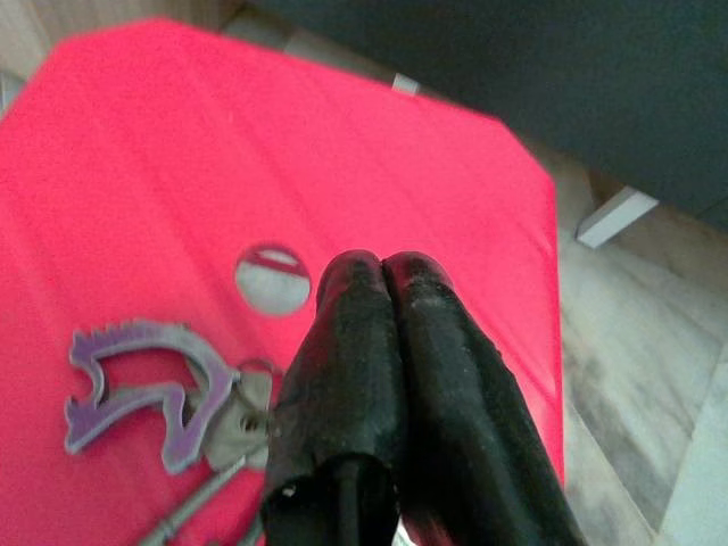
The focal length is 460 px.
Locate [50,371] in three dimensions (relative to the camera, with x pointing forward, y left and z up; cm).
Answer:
(14.9, 10.1, -3.7)

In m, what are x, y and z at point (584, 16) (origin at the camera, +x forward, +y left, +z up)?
(0.453, -0.223, 0.239)

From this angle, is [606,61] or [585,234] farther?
[585,234]

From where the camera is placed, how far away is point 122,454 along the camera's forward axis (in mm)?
142

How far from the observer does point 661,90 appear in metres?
0.481

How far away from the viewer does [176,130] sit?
20.9 centimetres

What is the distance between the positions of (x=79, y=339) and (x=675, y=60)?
0.553 m

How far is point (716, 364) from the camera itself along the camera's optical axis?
0.789 metres

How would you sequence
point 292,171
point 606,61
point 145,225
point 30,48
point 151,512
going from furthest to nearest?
point 30,48 → point 606,61 → point 292,171 → point 145,225 → point 151,512

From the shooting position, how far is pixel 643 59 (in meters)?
0.463

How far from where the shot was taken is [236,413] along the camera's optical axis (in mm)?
152

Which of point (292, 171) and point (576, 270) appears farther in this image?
point (576, 270)

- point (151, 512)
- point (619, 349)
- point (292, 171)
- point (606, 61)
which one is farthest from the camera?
point (619, 349)

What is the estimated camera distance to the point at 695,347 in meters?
0.796

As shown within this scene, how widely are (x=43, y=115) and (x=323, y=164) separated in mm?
122

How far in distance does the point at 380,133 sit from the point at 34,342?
173 mm

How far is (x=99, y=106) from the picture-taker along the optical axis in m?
0.207

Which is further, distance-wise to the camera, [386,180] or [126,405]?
[386,180]

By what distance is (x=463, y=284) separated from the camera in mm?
205

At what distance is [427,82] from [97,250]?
1.661 ft

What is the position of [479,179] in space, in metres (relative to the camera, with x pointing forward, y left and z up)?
(0.238, -0.062, 0.041)

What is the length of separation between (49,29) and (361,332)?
647 millimetres

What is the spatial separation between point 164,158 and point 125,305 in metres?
0.070
